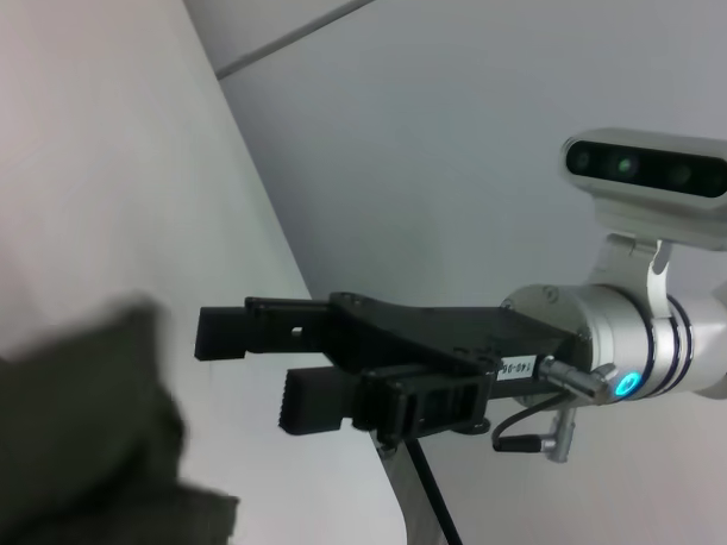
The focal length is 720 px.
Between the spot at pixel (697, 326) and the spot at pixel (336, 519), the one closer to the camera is the spot at pixel (697, 326).
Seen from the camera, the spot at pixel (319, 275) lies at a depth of 65 cm.
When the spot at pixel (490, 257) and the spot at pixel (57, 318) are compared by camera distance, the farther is the spot at pixel (490, 257).
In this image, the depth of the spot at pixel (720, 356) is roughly 37 cm.
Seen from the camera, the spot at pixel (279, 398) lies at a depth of 51 cm.
